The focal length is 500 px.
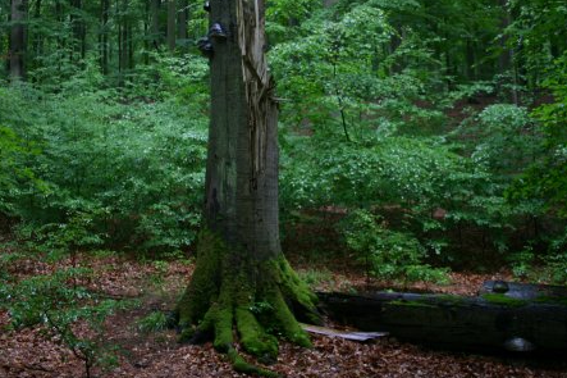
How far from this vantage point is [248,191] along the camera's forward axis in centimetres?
584

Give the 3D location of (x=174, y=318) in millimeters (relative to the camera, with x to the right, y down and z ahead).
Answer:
(-1275, 1513, 5913)

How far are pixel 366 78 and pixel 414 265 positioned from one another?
419 cm

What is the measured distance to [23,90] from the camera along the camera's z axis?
1147 cm

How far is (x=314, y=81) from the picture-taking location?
399 inches

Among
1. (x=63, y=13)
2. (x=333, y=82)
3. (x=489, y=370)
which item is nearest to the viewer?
(x=489, y=370)

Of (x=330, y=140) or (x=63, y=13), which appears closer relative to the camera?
(x=330, y=140)

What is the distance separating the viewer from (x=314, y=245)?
11.3 meters

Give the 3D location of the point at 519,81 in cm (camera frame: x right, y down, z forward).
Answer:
(820, -375, 1695)

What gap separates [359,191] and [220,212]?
189 inches

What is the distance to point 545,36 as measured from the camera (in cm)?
462

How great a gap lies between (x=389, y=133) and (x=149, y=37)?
1520 centimetres

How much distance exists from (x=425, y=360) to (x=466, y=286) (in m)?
3.85

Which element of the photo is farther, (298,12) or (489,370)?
(298,12)

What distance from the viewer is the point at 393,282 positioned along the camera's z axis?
8.57 metres

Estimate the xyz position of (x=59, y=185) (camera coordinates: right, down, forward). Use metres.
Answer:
(-4.74, -0.09, 10.60)

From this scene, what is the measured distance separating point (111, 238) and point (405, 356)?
744 centimetres

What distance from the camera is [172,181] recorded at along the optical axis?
9813 mm

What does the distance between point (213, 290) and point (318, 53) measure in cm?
590

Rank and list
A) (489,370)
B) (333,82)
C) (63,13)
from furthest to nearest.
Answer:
(63,13)
(333,82)
(489,370)

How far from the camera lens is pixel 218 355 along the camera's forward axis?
17.0 ft

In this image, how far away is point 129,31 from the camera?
97.7ft
